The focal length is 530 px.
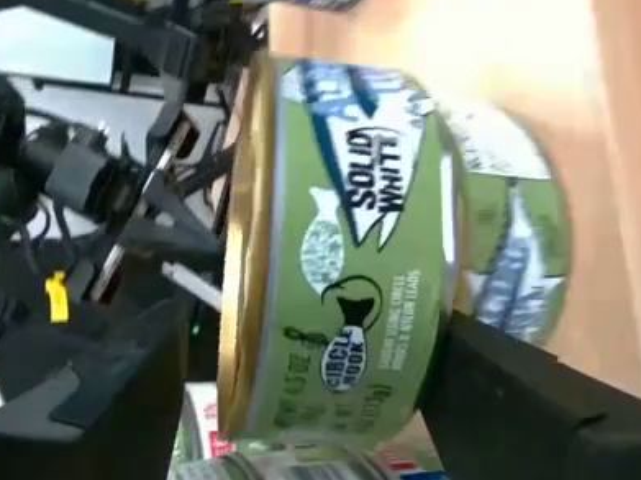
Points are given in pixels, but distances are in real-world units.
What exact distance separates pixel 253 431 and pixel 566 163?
96 millimetres

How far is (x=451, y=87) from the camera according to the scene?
0.167 meters

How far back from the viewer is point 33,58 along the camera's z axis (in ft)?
9.530

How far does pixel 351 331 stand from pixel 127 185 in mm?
371

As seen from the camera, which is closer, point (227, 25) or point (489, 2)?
point (489, 2)

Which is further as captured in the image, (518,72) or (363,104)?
(518,72)

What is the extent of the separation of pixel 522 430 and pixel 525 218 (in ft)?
0.207

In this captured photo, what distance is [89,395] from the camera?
6.3 cm

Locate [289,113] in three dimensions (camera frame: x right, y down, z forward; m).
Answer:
(-0.006, -0.022, 0.091)

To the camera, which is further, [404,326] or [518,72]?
[518,72]

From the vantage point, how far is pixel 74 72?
9.953 ft

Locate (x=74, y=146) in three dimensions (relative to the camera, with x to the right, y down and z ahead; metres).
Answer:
(-0.191, -0.073, 0.392)

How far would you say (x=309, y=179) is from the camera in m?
0.088

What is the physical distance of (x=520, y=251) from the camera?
0.124 meters

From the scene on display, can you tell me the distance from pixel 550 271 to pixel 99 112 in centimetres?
350.0

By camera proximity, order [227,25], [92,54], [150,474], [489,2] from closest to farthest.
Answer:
[150,474], [489,2], [227,25], [92,54]

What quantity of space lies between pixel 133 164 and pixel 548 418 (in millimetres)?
413

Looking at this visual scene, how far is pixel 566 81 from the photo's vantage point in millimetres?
135

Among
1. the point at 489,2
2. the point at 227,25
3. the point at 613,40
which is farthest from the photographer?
the point at 227,25

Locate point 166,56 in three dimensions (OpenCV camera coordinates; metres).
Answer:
(-0.183, -0.218, 0.609)

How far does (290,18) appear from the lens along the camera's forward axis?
0.932 ft

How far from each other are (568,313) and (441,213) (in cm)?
5.8

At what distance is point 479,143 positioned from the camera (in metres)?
0.128
